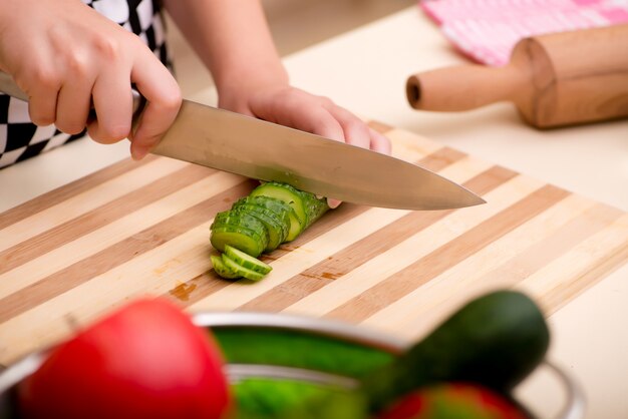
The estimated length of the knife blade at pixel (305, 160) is 20.9 centimeters.
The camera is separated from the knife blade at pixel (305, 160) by 86.5 centimeters.
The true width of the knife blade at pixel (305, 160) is 3.4 centimeters.
